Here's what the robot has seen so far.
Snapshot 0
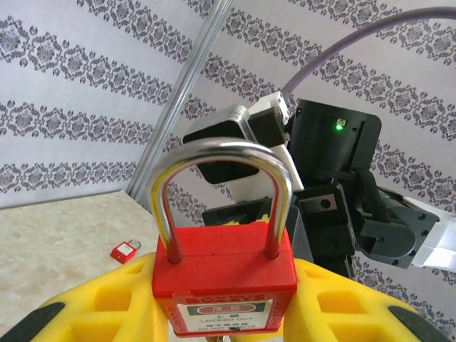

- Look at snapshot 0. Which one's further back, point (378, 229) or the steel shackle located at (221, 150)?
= point (378, 229)
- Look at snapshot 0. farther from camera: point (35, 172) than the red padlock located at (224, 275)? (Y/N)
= Y
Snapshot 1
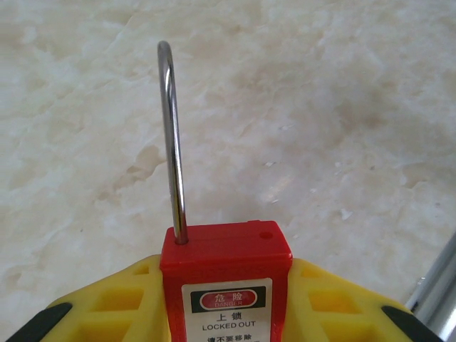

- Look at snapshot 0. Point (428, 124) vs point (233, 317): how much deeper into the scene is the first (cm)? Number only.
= 54.1
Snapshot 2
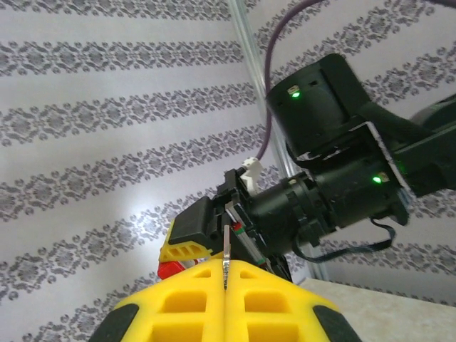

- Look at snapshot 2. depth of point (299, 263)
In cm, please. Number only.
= 87.5
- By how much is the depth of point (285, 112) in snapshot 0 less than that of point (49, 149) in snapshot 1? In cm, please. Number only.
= 7.7
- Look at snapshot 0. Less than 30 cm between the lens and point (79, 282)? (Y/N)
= N
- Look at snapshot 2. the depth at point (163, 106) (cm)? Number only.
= 70.4
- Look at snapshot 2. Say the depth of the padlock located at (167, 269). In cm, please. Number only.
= 24.5
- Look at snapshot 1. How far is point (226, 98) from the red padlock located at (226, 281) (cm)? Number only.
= 27.1
